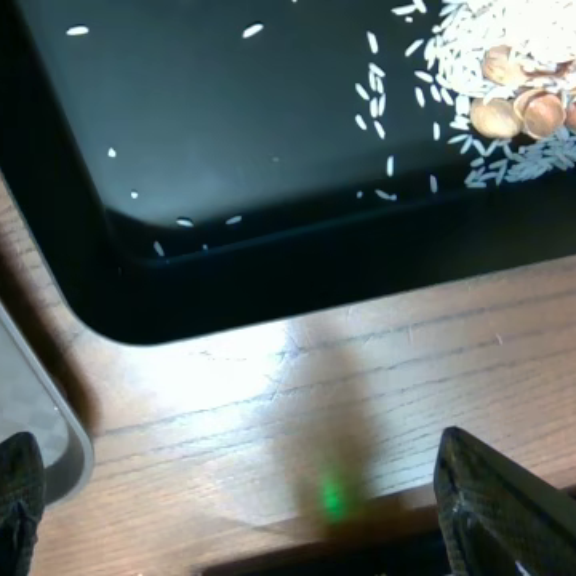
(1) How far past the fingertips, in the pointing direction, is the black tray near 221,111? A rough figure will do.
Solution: 11 cm
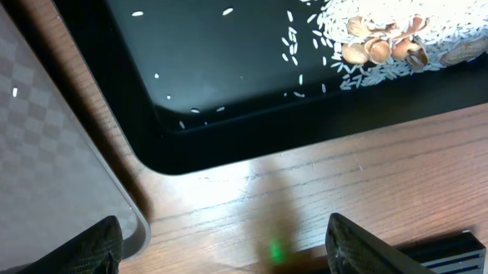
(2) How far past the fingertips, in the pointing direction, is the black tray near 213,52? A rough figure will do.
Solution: 11 cm
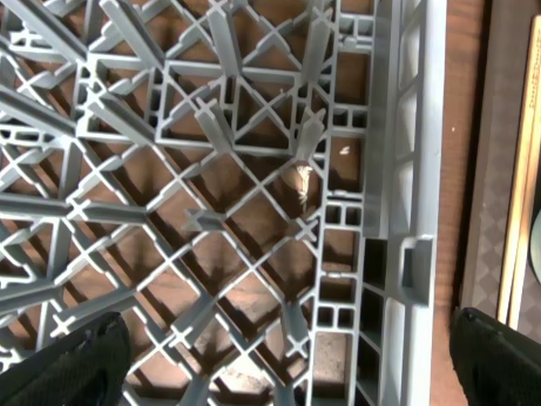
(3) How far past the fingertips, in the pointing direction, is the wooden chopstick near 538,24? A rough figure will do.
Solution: 24 cm
